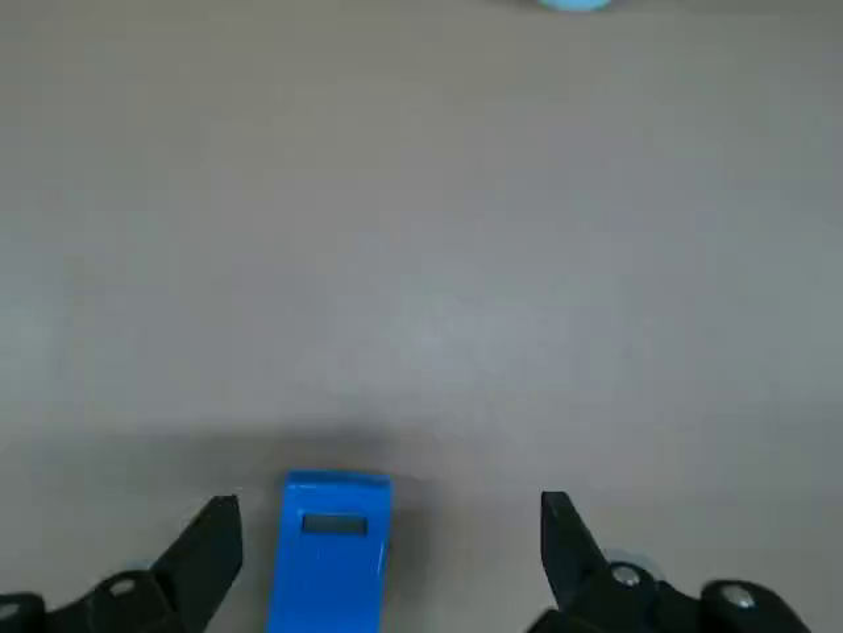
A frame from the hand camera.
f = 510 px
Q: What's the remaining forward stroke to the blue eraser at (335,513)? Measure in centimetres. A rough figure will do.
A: 8 centimetres.
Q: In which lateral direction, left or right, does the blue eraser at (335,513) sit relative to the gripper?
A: Left.
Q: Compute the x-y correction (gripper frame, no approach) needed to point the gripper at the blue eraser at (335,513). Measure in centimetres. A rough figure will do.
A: Left 3 centimetres, then down 5 centimetres.
